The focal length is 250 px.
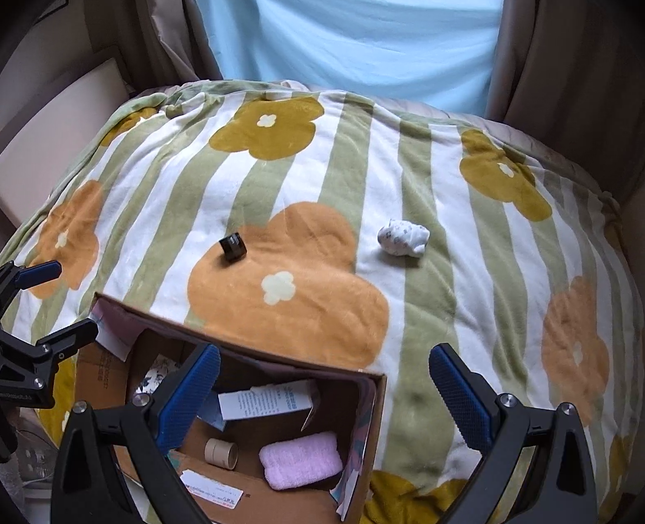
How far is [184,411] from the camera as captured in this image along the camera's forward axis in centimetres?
6.9

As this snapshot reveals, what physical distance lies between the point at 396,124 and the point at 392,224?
32.7cm

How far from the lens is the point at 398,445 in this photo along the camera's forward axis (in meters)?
0.193

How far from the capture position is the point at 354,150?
1.415ft

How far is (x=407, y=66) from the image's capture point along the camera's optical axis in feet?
2.083

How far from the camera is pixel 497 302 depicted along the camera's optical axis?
27.2 cm

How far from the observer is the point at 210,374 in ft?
0.309

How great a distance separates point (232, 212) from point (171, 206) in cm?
12.3

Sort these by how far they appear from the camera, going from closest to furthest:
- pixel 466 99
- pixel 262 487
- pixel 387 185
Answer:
1. pixel 262 487
2. pixel 387 185
3. pixel 466 99

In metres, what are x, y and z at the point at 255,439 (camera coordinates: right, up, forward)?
(-0.071, -0.185, 0.211)

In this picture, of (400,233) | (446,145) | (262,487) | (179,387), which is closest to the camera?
(179,387)

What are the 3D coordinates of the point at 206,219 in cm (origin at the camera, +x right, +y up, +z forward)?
(-18.3, 6.9, 37.0)

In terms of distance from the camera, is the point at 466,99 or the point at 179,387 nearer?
the point at 179,387

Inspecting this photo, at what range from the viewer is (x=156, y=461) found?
0.038m

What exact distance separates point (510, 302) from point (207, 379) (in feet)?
1.159

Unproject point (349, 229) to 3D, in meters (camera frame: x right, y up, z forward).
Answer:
(0.037, 0.044, 0.345)

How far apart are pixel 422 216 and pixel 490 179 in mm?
203

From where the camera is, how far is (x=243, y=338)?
0.875 feet

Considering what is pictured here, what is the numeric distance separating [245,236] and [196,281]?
9.7 centimetres

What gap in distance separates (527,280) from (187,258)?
508 millimetres

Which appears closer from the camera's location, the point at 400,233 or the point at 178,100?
the point at 400,233

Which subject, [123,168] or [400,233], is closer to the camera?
[400,233]

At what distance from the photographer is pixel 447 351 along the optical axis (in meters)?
0.093
